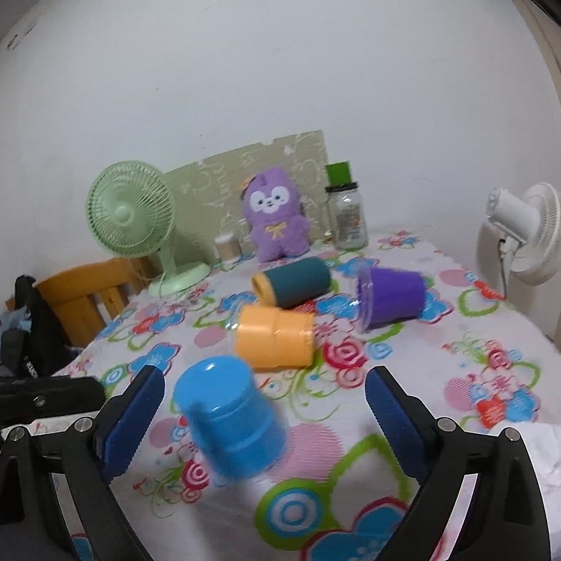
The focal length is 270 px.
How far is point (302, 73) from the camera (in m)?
0.49
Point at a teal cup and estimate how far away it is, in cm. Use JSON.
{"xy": [294, 283], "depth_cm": 36.9}
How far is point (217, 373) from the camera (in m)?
0.16
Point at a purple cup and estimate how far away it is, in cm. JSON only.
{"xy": [392, 298], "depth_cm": 25.6}
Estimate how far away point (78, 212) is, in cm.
69.1
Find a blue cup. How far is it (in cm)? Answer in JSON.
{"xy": [230, 417], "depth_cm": 13.9}
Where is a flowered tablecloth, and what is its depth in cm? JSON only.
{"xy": [461, 358], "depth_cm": 19.8}
